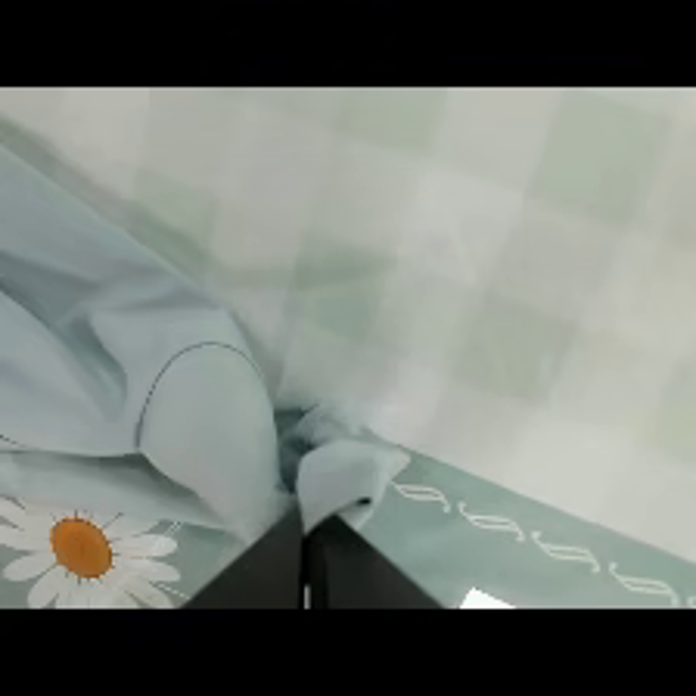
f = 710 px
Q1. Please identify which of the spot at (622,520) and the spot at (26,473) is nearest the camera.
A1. The spot at (622,520)

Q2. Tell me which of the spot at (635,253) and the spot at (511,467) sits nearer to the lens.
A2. The spot at (635,253)

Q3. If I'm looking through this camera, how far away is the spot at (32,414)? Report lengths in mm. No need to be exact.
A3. 337mm

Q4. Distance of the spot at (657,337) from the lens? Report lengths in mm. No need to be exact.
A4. 281mm

